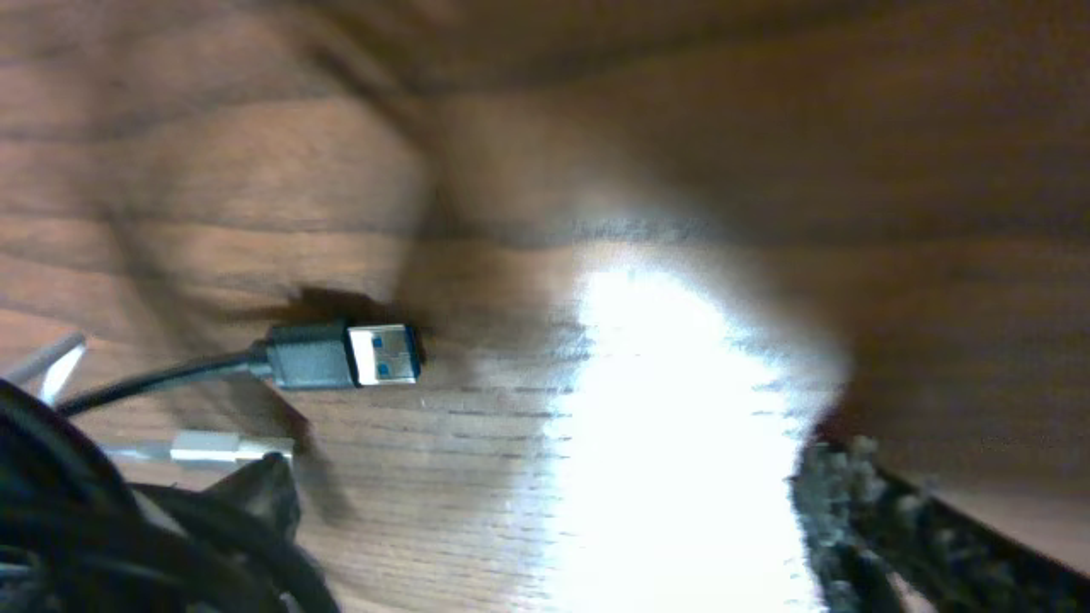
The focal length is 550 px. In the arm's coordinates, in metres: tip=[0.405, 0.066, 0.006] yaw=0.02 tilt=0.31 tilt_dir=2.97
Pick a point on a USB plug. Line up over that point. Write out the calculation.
USB plug: at (380, 353)
Going straight down, the gripper lands at: (567, 444)
Gap right in the picture ≈ -0.041 m
Gap up in the picture ≈ 0.015 m
Picture right, in the arm's axes = (cos(yaw), sin(yaw)) = (cos(0.02), sin(0.02)) = (1.000, 0.020)
Picture up, in the arm's axes = (-sin(yaw), cos(yaw)) = (-0.020, 1.000)
Move = gap right · picture right + gap up · picture up = -0.041 · (1.000, 0.020) + 0.015 · (-0.020, 1.000) = (-0.041, 0.014) m
Target = tip + move = (0.405, 0.066) + (-0.041, 0.014) = (0.364, 0.080) m
Distance to move = √((-0.041)² + 0.014²) = 0.043 m
Lined up to begin with (within 0.02 m)? 0.043 ≥ 0.02, so no
